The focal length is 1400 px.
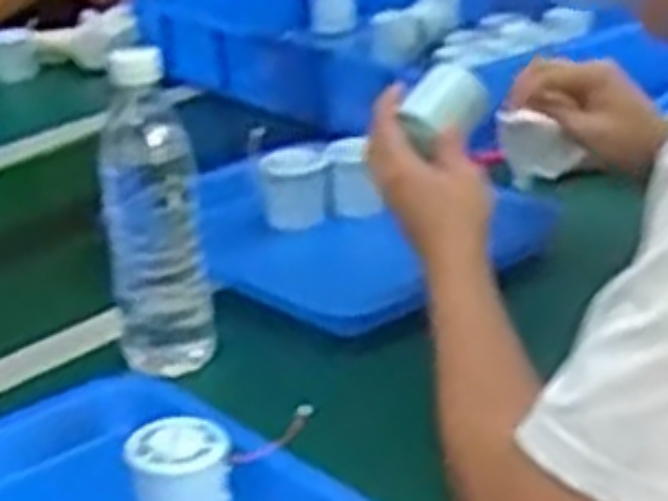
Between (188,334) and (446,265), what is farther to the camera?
(188,334)

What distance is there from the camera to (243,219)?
1.207m

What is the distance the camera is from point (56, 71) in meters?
1.845

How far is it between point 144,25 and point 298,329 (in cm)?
82.8

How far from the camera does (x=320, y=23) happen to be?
179.7 centimetres

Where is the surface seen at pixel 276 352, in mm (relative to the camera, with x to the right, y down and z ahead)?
(-42, 74, 1026)

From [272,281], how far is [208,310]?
0.244m

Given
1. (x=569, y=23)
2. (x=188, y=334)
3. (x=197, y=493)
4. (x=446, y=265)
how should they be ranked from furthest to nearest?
1. (x=569, y=23)
2. (x=188, y=334)
3. (x=446, y=265)
4. (x=197, y=493)

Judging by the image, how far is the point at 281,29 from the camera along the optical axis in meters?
1.823

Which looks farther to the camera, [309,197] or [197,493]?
[309,197]

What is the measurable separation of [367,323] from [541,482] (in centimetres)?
30.1

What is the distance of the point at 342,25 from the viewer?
1801 mm

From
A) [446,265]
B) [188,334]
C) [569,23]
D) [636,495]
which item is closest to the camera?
[636,495]

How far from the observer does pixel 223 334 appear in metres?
1.013

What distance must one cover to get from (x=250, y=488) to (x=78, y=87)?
1.171 metres

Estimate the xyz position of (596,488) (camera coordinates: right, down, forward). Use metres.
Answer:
(0.133, 0.121, 0.712)

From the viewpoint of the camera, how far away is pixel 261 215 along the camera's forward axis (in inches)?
47.74

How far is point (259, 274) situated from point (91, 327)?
0.737 feet

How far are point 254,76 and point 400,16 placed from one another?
0.209 m

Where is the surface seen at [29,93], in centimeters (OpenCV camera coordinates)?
(-39.8, -20.4, 183.8)

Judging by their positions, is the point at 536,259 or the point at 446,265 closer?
the point at 446,265

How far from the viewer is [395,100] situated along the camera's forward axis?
100.3 cm

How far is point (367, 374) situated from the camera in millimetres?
1036
